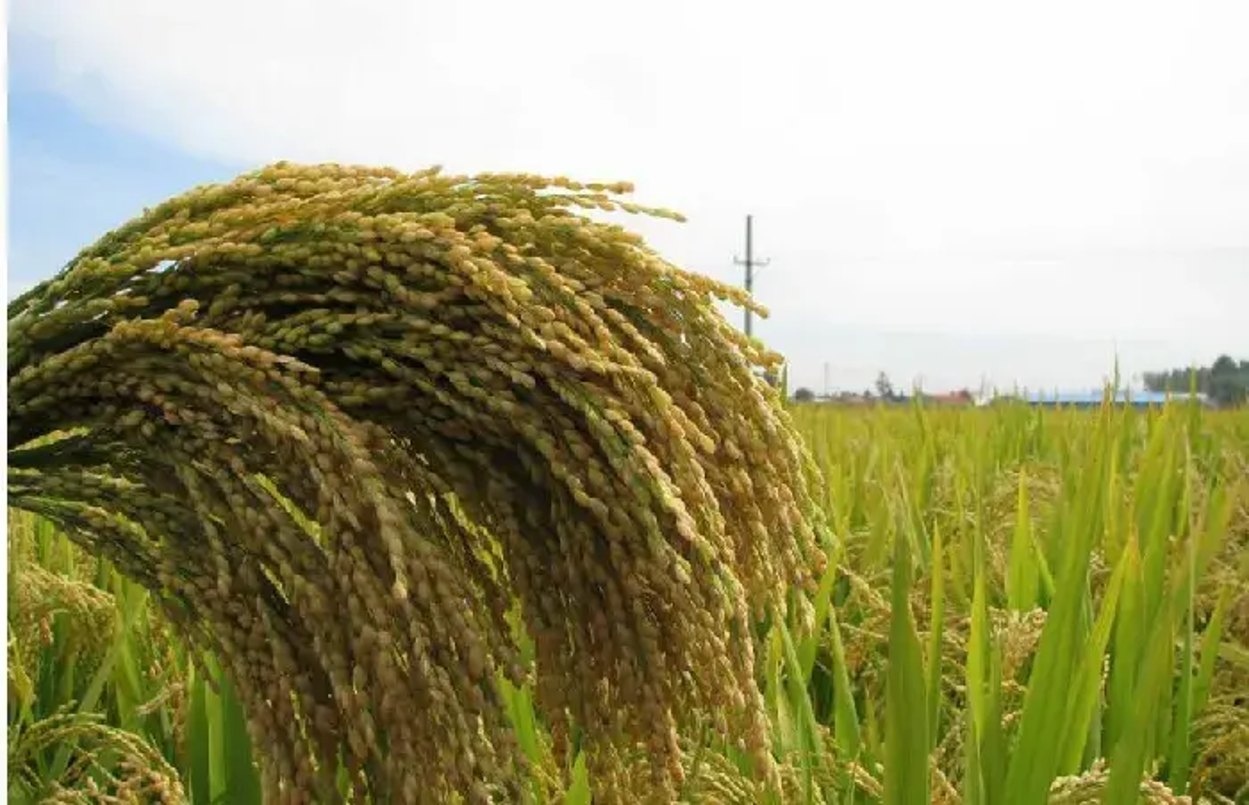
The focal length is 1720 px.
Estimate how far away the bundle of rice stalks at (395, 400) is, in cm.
59.0
